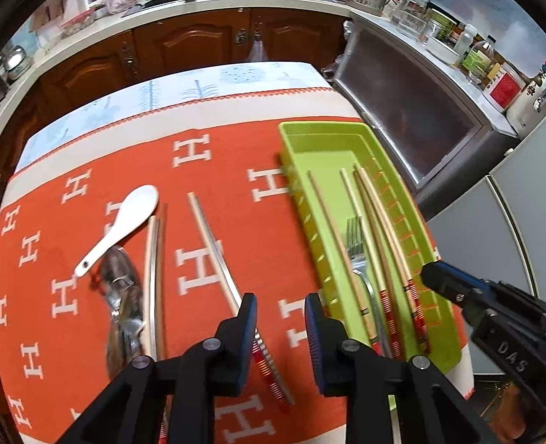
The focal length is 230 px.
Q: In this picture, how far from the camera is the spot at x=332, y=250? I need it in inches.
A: ~9.2 inches
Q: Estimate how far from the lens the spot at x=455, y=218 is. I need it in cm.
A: ~51.0 centimetres
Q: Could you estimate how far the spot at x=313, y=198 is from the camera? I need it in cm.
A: ~25.9 centimetres
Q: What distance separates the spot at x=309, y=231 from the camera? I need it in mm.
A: ~228 millimetres
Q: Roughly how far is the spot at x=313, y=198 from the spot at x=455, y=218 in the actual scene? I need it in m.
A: ~0.528 metres
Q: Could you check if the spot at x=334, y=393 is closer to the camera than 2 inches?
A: Nope
